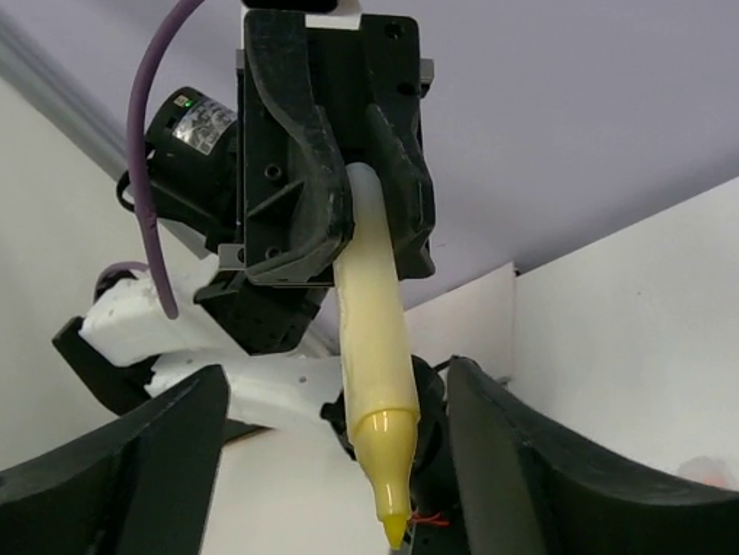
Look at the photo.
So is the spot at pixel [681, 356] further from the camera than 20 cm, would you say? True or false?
true
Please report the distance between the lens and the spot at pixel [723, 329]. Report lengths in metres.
0.430
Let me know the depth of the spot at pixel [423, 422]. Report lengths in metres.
0.418
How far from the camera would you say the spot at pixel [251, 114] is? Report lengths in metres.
0.214
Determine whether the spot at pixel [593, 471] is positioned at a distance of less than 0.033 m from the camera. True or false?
false
